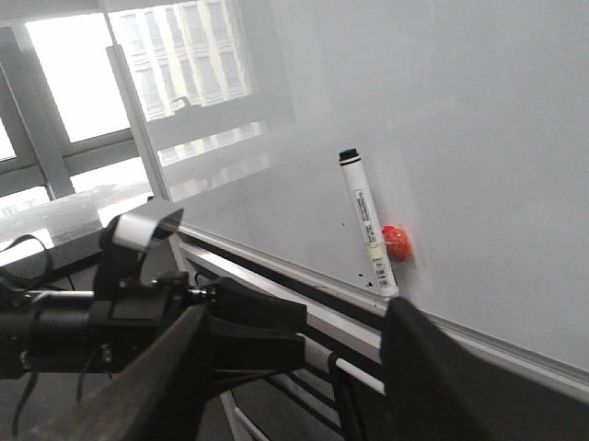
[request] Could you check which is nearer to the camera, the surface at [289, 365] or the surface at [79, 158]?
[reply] The surface at [289, 365]
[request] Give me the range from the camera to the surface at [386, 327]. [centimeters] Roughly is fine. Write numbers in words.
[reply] Eleven centimetres
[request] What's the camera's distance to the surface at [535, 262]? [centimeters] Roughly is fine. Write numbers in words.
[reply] Twenty-five centimetres
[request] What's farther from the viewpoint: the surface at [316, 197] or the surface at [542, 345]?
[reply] The surface at [316, 197]
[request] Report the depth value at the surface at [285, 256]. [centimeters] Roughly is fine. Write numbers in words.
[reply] Forty-nine centimetres
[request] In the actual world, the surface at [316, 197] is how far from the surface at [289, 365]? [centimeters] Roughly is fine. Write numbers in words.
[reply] Sixteen centimetres
